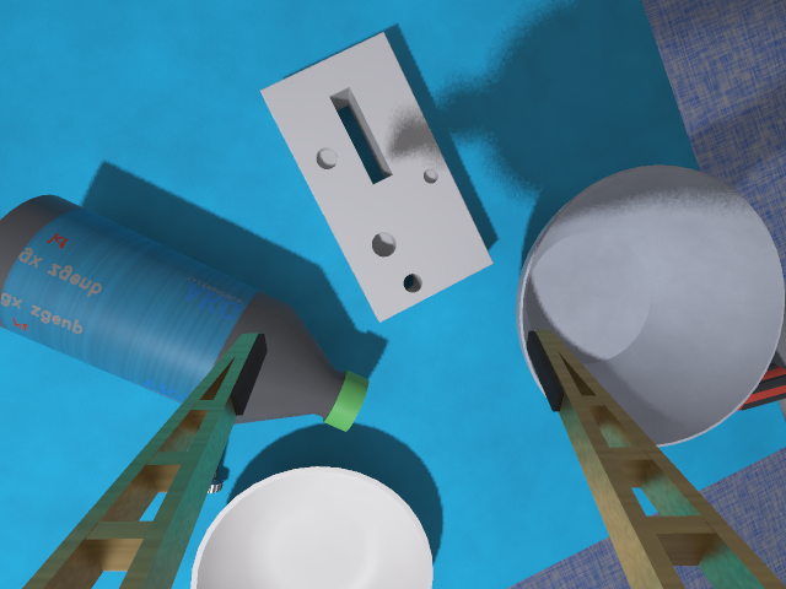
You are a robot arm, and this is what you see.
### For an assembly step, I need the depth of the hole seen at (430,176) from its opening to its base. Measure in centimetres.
0.7

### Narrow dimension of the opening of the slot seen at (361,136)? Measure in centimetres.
1.2

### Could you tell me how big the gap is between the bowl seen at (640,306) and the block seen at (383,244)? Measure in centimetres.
1.6

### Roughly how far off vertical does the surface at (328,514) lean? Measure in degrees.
90

